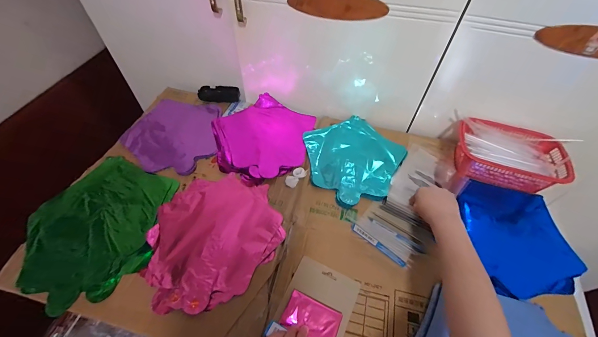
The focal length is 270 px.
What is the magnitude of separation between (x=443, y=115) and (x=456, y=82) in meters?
0.085

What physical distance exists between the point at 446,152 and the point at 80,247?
2.693ft

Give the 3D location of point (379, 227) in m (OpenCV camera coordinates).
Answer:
(0.160, 0.117, 0.541)

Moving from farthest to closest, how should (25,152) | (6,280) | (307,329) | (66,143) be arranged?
(66,143) → (25,152) → (6,280) → (307,329)

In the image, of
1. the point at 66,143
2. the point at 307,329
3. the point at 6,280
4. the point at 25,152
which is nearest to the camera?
the point at 307,329

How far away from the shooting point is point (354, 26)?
1.946ft

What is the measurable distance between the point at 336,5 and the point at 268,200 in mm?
414

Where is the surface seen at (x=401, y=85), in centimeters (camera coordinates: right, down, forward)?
(24.9, -20.1, 66.3)

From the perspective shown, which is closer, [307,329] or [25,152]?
[307,329]

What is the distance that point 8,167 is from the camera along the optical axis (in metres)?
0.783

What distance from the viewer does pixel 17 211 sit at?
32.85 inches

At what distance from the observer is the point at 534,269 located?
51.3 cm

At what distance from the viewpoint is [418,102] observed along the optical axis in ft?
2.208

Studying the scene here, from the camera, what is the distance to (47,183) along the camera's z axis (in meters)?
0.872

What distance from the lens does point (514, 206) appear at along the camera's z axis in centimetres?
60.0

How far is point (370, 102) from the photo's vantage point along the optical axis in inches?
27.71

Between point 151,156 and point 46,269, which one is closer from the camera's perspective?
point 46,269

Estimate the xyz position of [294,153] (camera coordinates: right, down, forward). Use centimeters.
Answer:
(-1.2, -3.5, 65.7)

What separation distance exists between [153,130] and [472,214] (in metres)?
0.766

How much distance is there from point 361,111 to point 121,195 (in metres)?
0.594

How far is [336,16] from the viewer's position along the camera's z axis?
0.549m

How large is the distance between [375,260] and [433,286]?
4.08 inches

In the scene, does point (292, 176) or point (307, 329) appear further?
point (292, 176)
